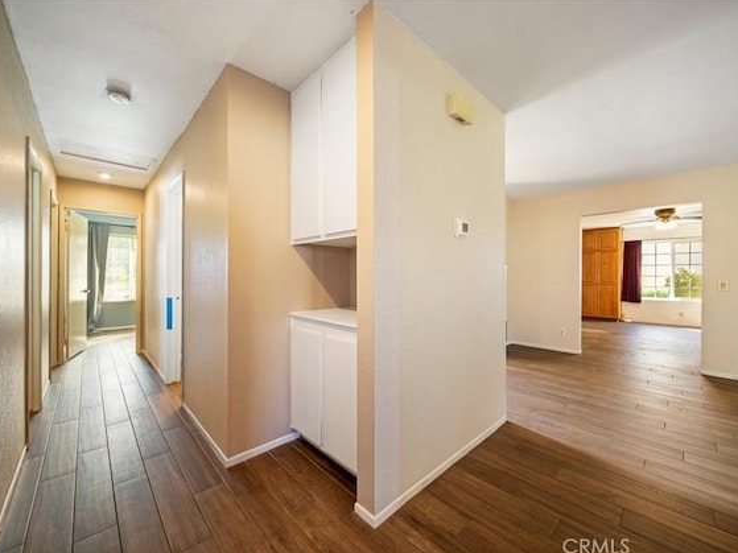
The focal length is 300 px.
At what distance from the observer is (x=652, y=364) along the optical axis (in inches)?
155

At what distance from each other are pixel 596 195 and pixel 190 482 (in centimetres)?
563

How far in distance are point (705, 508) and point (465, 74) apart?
275 cm

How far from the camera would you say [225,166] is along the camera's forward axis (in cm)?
191

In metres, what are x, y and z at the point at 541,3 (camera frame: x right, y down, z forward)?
(0.83, -1.31, 1.42)

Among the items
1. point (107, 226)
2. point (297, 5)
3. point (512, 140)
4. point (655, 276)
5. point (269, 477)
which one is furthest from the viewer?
point (655, 276)

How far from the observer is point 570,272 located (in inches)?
180

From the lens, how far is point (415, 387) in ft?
5.25

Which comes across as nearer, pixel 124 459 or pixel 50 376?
pixel 124 459

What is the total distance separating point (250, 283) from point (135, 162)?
2845mm

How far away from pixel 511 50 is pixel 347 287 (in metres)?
1.90

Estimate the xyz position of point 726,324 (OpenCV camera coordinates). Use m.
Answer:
(4.20, 0.56, 3.45)

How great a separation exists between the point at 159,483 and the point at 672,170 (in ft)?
19.4

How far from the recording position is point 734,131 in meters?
2.64

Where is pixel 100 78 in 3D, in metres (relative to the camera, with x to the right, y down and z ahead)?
(-1.83, -1.35, 2.04)

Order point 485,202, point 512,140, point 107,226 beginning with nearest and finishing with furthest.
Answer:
1. point 485,202
2. point 512,140
3. point 107,226

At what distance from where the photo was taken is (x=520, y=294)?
5.11 metres

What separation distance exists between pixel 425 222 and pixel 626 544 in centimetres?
173

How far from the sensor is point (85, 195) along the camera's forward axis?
411 cm

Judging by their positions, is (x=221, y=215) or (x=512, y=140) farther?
(x=512, y=140)

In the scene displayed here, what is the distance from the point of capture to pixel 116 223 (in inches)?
234

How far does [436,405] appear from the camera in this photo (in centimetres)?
174
